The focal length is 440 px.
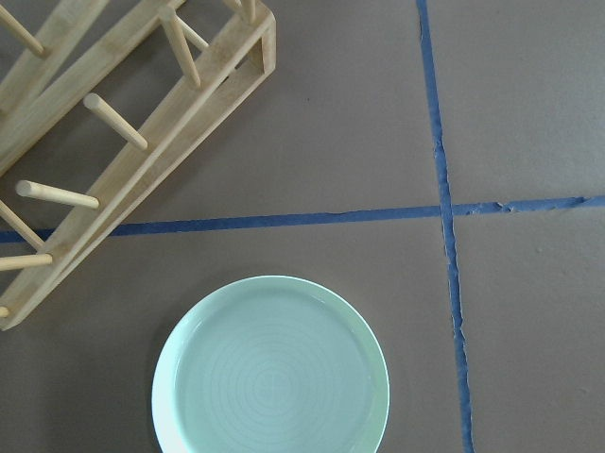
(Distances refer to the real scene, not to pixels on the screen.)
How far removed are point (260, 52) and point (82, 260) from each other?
22.3cm

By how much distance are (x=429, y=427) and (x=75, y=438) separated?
291 millimetres

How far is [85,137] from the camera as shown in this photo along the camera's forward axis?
1.239 feet

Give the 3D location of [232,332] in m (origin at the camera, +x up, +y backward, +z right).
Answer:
(-0.086, -0.365, -0.059)

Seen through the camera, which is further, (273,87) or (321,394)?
(273,87)

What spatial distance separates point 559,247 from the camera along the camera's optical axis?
392 millimetres

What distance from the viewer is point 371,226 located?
0.385m

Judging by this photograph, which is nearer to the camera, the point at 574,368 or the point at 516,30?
the point at 574,368

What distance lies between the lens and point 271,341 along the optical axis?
36.7 cm

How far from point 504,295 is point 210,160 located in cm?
28.3

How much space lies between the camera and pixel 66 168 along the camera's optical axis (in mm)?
374

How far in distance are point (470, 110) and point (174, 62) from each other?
10.61 inches

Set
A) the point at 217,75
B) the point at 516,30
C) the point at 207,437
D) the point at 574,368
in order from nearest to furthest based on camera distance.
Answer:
the point at 217,75 < the point at 207,437 < the point at 574,368 < the point at 516,30

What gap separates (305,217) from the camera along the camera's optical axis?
38.3cm

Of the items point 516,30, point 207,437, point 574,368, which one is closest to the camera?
point 207,437

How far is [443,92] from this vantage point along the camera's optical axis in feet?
1.318

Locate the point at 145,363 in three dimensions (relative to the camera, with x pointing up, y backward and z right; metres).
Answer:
(-0.112, -0.363, -0.130)

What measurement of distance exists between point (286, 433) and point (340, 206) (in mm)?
195

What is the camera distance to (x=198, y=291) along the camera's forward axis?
1.219ft

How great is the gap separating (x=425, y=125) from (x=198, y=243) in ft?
0.748

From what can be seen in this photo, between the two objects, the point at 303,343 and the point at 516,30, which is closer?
the point at 303,343

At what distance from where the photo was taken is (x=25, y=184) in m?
0.243

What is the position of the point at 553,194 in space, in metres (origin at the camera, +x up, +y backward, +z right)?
(0.031, -0.397, 0.226)
